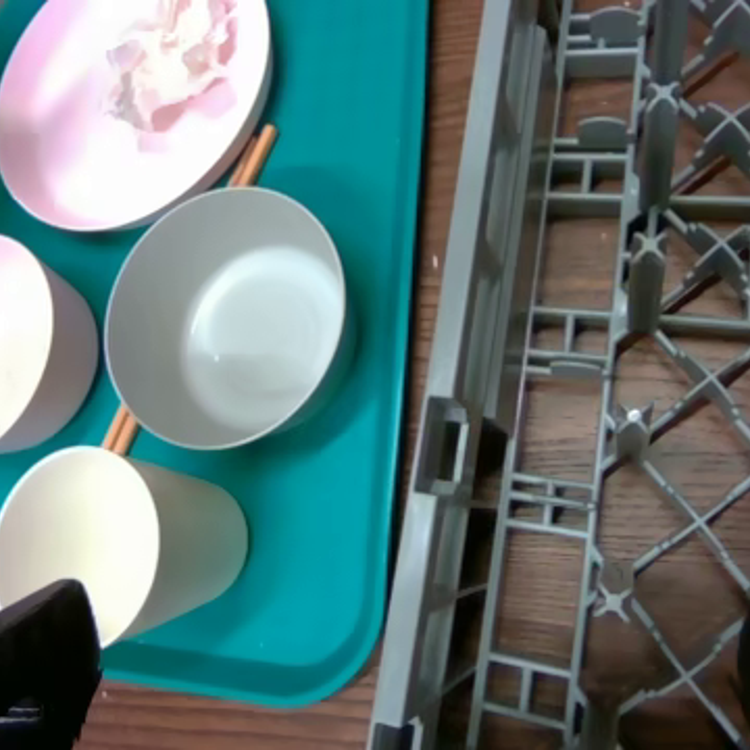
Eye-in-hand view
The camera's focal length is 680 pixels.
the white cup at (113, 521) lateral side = left
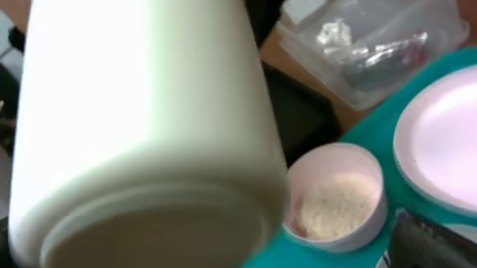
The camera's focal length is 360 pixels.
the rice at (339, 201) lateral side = right
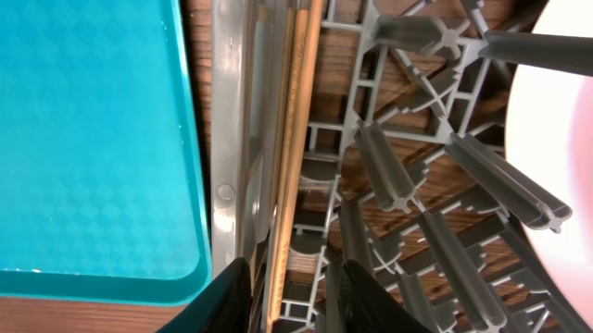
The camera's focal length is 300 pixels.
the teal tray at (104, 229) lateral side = left
